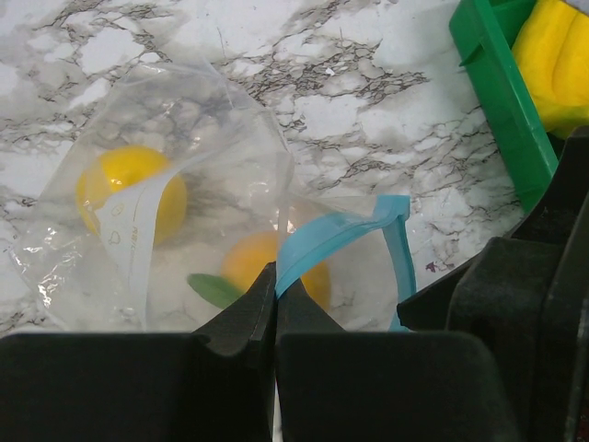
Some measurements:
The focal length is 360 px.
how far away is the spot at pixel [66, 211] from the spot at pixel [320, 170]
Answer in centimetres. That's roughly 22.4 centimetres.
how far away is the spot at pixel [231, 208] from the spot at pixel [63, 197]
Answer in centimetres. That's roughly 14.7 centimetres.
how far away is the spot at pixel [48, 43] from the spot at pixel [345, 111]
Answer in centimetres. That's roughly 27.8 centimetres.
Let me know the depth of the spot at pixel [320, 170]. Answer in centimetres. It's roughly 31.8 centimetres from the lens.
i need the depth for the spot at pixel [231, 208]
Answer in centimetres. About 31.3 centimetres from the camera.
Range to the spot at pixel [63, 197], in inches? Estimated at 12.2 inches.
